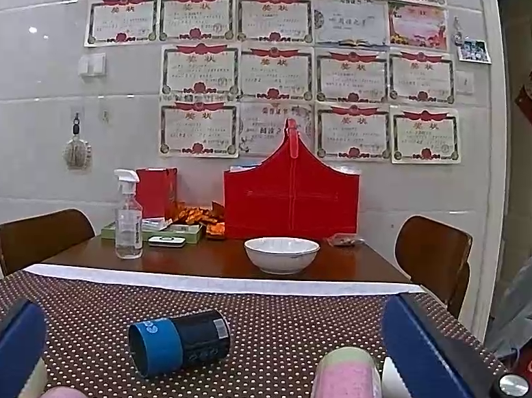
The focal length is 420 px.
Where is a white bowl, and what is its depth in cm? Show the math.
Position in the image: (273, 254)
Edges: (248, 256), (315, 256)
Span in the image = 315 - 248 = 67 px
Actual span ≈ 14.7 cm
Depth = focal length × actual span / span in the image = 420 × 14.7 / 67 = 92.1 cm
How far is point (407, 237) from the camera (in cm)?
123.1
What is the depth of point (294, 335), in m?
0.578
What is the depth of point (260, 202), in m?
1.286
